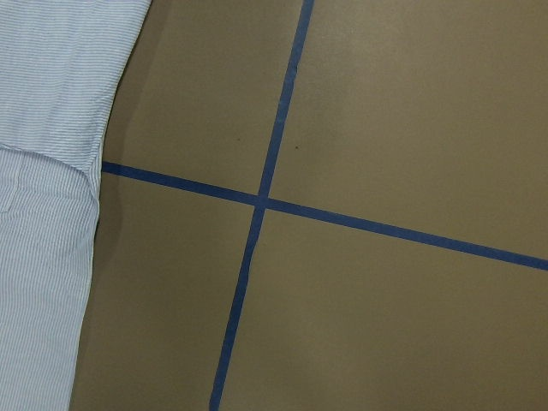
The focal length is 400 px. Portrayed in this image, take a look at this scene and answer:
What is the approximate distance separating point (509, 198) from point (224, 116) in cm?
28.3

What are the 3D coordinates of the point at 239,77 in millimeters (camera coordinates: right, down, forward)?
(-33, -118, 370)

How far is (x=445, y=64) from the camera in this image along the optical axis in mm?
379

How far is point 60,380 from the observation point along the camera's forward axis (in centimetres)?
36.0

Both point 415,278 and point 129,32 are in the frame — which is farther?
point 415,278

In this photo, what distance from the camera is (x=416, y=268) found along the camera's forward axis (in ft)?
1.239

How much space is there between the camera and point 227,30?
369mm

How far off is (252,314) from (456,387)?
0.210m

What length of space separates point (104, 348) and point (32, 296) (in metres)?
0.080

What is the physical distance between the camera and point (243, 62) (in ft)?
1.213

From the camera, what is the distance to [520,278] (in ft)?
1.256

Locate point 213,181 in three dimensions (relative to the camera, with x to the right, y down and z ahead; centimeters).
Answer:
(-5.7, -2.1, 36.9)

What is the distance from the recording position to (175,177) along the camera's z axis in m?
0.367

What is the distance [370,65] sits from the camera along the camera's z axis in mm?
375

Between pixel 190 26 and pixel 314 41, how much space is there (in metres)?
0.116

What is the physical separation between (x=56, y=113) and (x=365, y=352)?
358 millimetres

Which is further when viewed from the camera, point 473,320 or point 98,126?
point 473,320

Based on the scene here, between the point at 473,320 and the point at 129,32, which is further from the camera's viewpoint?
the point at 473,320

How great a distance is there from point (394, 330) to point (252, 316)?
0.136 meters

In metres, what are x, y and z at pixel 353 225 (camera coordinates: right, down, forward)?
(0.074, 0.020, 0.375)

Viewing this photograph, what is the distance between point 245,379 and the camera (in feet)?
1.215
